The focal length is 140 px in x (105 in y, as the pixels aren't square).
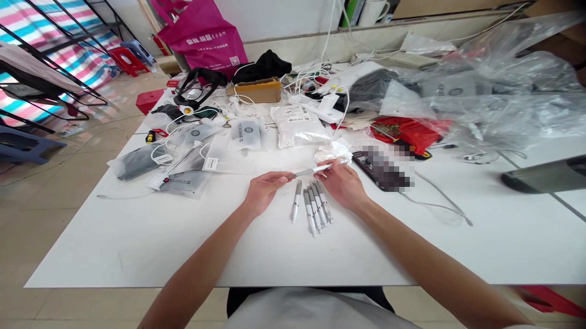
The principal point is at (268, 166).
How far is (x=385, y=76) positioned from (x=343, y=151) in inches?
13.73

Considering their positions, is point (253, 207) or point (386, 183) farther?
point (386, 183)

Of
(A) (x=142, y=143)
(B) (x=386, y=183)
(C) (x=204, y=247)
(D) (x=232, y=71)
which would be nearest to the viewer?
(C) (x=204, y=247)

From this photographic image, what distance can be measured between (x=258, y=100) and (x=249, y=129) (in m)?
0.259

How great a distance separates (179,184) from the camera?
397 millimetres

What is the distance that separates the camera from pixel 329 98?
0.486 meters

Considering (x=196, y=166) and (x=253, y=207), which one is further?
(x=196, y=166)

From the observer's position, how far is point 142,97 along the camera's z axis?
4.411ft

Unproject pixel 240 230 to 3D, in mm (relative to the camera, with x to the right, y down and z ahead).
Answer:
(-60, 184, 312)

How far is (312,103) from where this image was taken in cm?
53.9

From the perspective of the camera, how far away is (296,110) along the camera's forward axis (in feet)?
1.673

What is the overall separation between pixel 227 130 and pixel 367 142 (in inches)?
18.86

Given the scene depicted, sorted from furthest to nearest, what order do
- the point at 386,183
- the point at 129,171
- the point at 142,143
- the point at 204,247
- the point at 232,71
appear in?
the point at 232,71 > the point at 142,143 > the point at 129,171 > the point at 386,183 > the point at 204,247

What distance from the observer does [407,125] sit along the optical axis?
41.6 cm

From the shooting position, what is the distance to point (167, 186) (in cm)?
40.6

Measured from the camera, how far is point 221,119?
556 millimetres

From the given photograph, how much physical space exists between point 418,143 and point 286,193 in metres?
0.399

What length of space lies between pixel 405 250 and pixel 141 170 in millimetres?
706

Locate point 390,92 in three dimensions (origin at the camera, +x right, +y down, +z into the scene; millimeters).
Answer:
(396, -318, 464)

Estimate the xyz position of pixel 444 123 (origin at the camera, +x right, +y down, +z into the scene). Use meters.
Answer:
(0.473, -0.152, 0.385)

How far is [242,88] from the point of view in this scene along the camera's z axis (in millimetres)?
567

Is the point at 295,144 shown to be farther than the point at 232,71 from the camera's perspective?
No

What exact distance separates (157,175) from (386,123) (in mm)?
735
